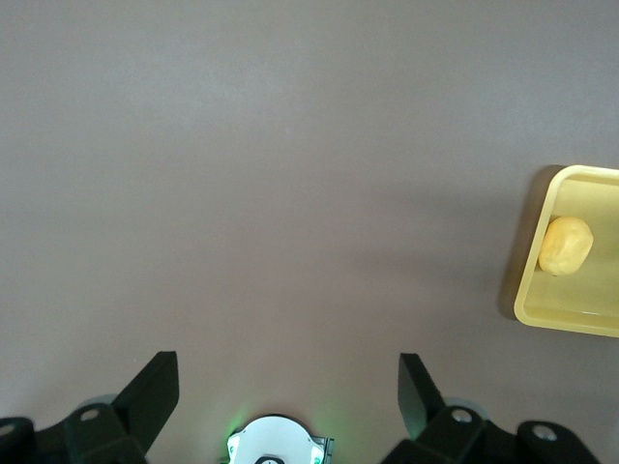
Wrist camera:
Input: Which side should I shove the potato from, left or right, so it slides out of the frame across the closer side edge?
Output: left
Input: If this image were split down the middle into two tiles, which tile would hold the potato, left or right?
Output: right
